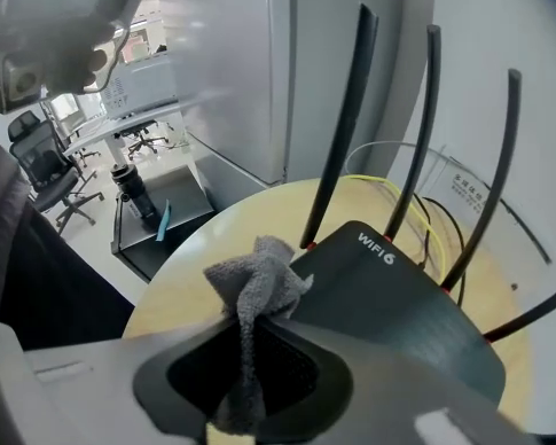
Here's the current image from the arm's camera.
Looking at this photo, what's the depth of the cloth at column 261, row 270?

The estimated depth of the cloth at column 261, row 270 from the camera is 10.8 centimeters.

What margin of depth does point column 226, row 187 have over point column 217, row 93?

Behind point column 217, row 93, at a greater camera distance, sits point column 226, row 187, by 19.8 centimeters.

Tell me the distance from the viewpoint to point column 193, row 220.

Along the camera's viewing axis, point column 193, row 220 is 53.1 centimeters out.

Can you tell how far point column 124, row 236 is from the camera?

Seen from the camera, point column 124, row 236 lies at a depth of 44.5 centimeters.

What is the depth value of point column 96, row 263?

In camera coordinates, point column 96, row 263 has a depth of 84.8 centimeters.

